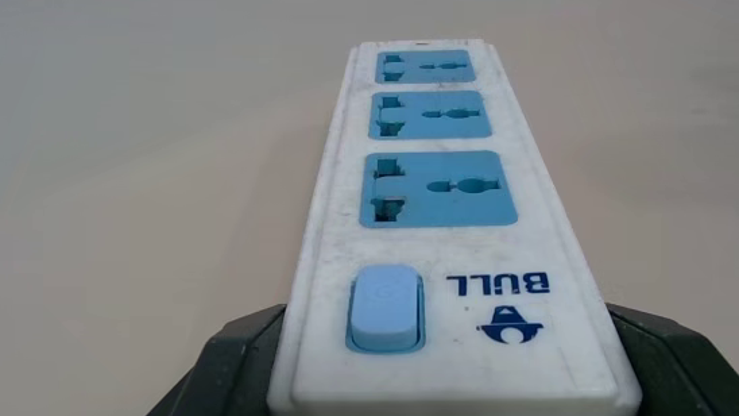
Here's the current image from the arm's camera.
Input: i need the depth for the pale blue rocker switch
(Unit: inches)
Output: around 3.3 in
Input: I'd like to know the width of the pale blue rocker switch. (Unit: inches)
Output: around 0.4 in
